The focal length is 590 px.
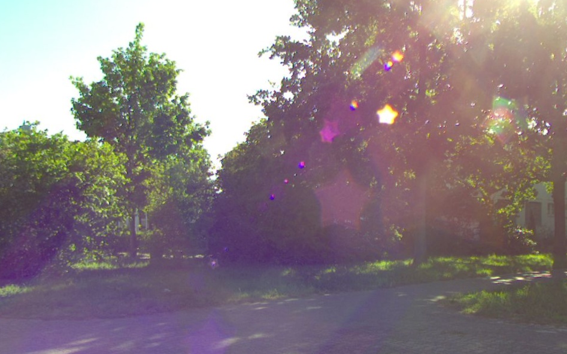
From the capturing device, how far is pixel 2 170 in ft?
45.6

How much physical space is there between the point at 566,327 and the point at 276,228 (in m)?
12.3

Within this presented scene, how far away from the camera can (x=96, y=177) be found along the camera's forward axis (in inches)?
630

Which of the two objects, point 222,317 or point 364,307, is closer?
point 222,317

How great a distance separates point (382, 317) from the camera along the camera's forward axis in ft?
31.8

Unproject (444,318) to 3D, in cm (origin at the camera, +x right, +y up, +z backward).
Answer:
(260, -222, -973)

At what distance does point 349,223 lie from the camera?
77.6ft

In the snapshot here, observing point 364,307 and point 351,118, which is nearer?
point 364,307

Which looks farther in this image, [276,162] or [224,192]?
[224,192]

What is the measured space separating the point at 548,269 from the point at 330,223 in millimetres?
7836

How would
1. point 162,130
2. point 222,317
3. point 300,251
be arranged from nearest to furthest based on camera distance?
point 222,317 → point 300,251 → point 162,130

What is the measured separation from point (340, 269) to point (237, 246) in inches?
169

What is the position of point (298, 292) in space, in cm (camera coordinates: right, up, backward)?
(31, -239, -1267)

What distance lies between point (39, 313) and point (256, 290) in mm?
4733

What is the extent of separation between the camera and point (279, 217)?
21067 mm

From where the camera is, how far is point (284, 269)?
17424mm

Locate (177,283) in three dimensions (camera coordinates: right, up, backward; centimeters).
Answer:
(-238, -230, -1307)

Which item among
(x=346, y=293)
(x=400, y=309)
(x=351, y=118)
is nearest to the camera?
(x=400, y=309)

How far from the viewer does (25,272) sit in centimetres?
1397

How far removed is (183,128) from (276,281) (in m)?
13.0

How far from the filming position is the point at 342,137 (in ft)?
68.4

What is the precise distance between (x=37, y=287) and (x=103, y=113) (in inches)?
535

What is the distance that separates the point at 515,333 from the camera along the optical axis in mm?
8546
